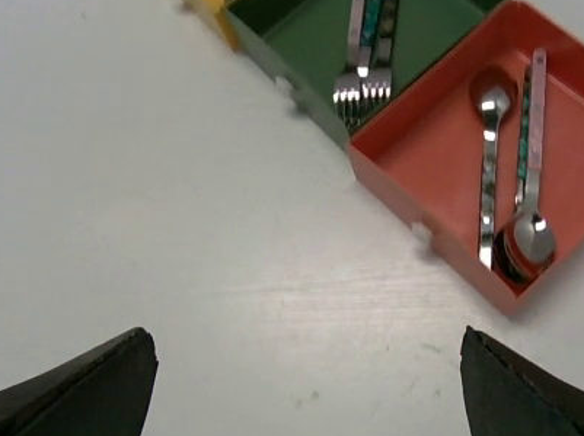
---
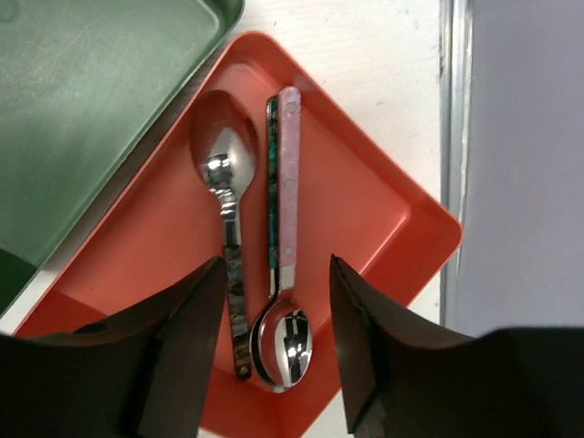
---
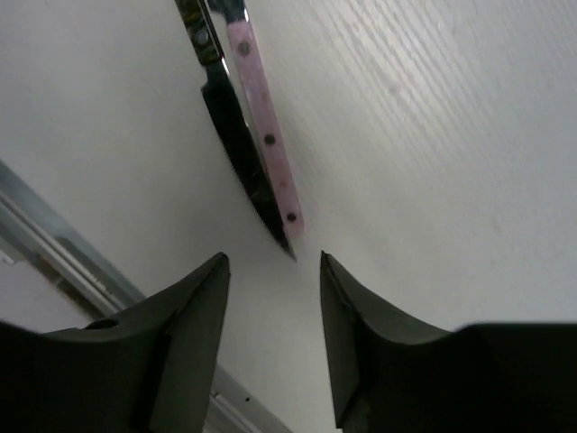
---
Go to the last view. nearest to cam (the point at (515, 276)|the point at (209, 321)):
the point at (209, 321)
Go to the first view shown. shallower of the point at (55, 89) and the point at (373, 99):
the point at (373, 99)
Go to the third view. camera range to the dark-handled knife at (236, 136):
19.3 centimetres
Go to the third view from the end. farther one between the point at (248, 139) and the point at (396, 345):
the point at (248, 139)
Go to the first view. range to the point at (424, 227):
44.7 centimetres
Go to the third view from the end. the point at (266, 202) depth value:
53.5 centimetres
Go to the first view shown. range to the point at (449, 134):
51.2 centimetres
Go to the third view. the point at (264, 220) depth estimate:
21.1 centimetres
